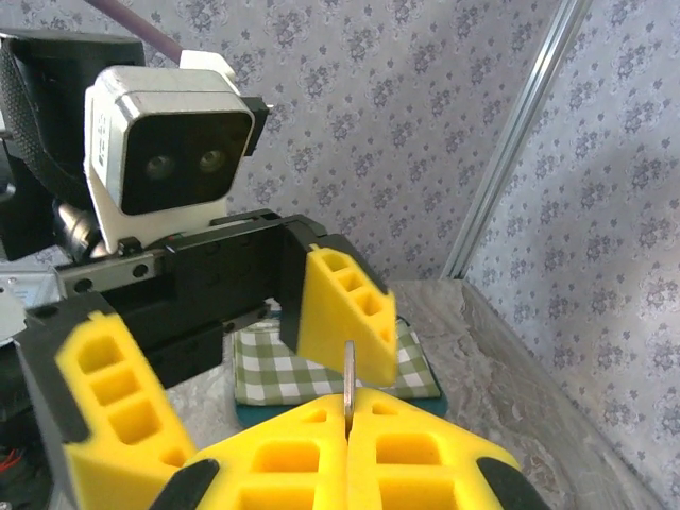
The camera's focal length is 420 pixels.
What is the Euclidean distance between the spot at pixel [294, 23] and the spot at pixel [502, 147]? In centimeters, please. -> approx 46.6 centimeters
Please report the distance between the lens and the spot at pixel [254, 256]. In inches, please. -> Approximately 7.3 inches.
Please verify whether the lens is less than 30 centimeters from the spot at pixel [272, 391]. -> No
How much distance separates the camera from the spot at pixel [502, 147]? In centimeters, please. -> Somewhere near 82.5 centimeters.
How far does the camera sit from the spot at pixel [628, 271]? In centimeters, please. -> 62.6 centimeters.
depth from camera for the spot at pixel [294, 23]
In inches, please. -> The camera is 23.4 inches from the spot at pixel [294, 23].
